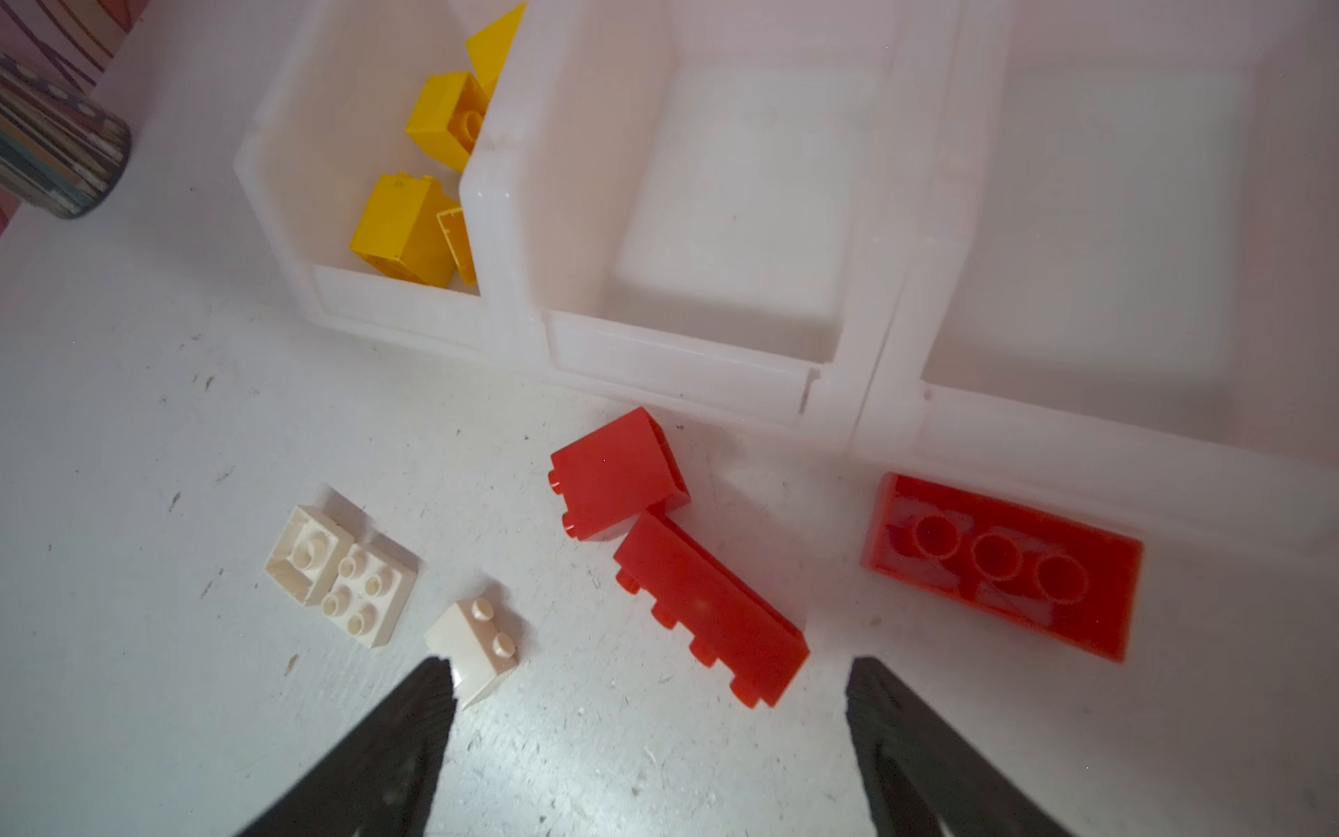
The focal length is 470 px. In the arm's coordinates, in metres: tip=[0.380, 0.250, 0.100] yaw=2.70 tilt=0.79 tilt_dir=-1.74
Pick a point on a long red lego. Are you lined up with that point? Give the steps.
Long red lego: at (1034, 568)
Spot straight below the gripper: (683, 642)
Offset right in the picture ≈ 0.102 m
Offset up in the picture ≈ 0.021 m
Picture right, in the arm's axes = (cos(yaw), sin(yaw)) = (cos(2.70), sin(2.70)) = (-0.904, 0.427)
Picture up, in the arm's axes = (-sin(yaw), cos(yaw)) = (-0.427, -0.904)
Move = offset right × picture right + offset up × picture up = 0.102 × (-0.904, 0.427) + 0.021 × (-0.427, -0.904) = (-0.101, 0.025) m
Goal = tip + move = (0.380, 0.250) + (-0.101, 0.025) = (0.279, 0.275) m
Distance to move = √((-0.101)² + 0.025²) = 0.104 m
Lined up (within 0.02 m)? 0.104 ≥ 0.02, so no
